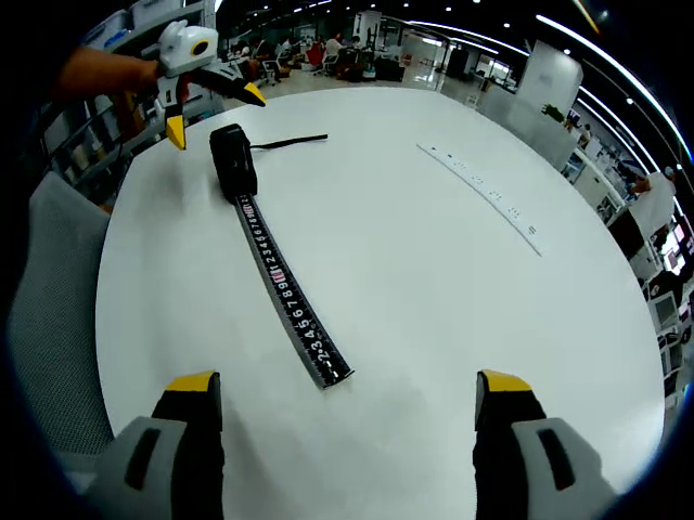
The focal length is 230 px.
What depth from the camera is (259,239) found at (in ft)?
0.691

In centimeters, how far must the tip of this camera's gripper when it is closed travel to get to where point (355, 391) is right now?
4.2

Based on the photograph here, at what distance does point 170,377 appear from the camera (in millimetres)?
135

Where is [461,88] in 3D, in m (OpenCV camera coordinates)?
(2.519, -4.093, 3.543)

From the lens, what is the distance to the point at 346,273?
0.209 m

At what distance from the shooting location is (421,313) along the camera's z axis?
194mm

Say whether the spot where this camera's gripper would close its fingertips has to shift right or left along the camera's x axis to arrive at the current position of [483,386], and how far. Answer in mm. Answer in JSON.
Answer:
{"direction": "right", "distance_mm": 55}

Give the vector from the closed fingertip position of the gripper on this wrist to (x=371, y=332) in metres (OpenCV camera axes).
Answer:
(0.013, -0.009, 0.056)

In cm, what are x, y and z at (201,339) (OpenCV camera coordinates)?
(-12.9, 6.2, 16.0)

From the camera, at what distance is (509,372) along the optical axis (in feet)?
0.540

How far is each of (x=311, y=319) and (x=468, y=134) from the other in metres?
0.602

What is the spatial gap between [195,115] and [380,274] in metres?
1.119

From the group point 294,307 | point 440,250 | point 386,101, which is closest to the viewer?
point 294,307

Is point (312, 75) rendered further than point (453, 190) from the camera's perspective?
Yes

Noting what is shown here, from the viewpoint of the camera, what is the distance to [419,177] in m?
0.309

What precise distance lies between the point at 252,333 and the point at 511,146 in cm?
80.2

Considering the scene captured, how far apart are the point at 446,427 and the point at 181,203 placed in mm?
397

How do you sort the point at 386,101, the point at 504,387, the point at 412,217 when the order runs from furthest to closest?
the point at 386,101 > the point at 412,217 > the point at 504,387

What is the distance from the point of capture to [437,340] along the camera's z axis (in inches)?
7.11

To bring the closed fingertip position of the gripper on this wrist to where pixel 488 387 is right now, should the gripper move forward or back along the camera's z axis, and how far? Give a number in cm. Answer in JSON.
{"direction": "back", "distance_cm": 5.0}

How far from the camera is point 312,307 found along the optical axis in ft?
0.618

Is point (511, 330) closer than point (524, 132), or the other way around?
point (511, 330)

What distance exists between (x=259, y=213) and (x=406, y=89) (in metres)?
0.884

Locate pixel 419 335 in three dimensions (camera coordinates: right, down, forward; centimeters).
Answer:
(5.8, 5.7, 18.2)

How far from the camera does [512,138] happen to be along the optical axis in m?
0.584

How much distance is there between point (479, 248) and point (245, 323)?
0.263 meters

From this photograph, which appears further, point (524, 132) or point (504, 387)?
point (524, 132)
